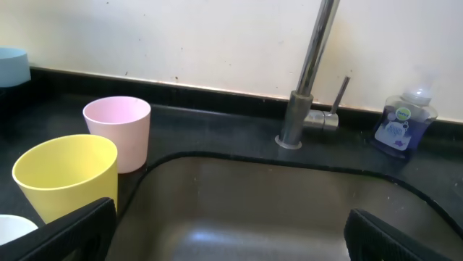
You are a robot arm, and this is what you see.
**Question:** Of two statements, 'the yellow cup at pixel (65, 171) is left of the centre' and 'the yellow cup at pixel (65, 171) is right of the centre', which is false, the first or the second?
1. the first 2. the second
**Answer:** 2

**Question:** Is the soap bottle at pixel (409, 115) in the direction the gripper goes when it moves right in the camera image?
1. yes 2. no
**Answer:** 1

**Question:** To start with the rightmost of the two items in the image, which should the arm pick up, the soap bottle at pixel (409, 115) or the yellow cup at pixel (65, 171)?
1. the yellow cup 2. the soap bottle
**Answer:** 2

**Question:** In a depth map where nearer surfaces are rendered brighter, which of the yellow cup at pixel (65, 171) or the faucet at pixel (302, 117) would appear brighter?
1. the yellow cup 2. the faucet
**Answer:** 1

**Question:** If depth is the z coordinate along the optical axis, pointing away from the lens, is the depth of the yellow cup at pixel (65, 171) higher than that of the faucet at pixel (302, 117)?
1. no 2. yes
**Answer:** 1

**Question:** If the gripper ignored the item closer to the image's top edge, which of the soap bottle at pixel (409, 115) or the yellow cup at pixel (65, 171) would it pick?
1. the yellow cup 2. the soap bottle
**Answer:** 1

